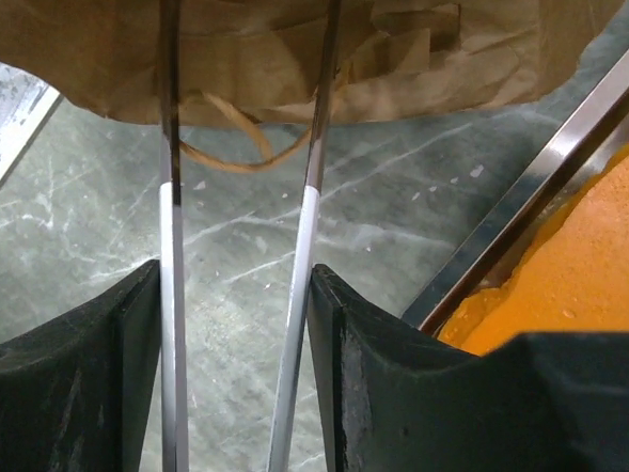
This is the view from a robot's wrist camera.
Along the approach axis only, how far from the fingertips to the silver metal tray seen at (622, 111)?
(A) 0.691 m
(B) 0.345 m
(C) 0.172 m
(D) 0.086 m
D
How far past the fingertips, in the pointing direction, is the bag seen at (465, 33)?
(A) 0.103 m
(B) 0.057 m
A
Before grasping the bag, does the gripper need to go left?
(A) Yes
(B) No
B
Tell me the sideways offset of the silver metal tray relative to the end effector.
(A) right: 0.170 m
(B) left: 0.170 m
A
